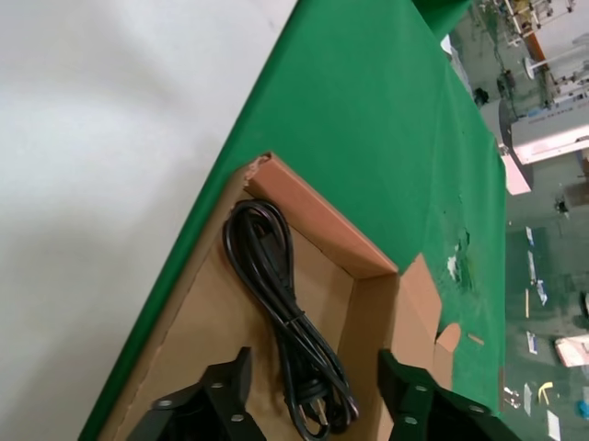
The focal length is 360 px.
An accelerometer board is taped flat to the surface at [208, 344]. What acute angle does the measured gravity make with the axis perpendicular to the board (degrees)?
1°.

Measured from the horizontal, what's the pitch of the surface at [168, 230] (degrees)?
0°.

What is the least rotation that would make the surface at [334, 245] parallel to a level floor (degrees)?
87°.

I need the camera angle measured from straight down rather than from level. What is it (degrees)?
46°.

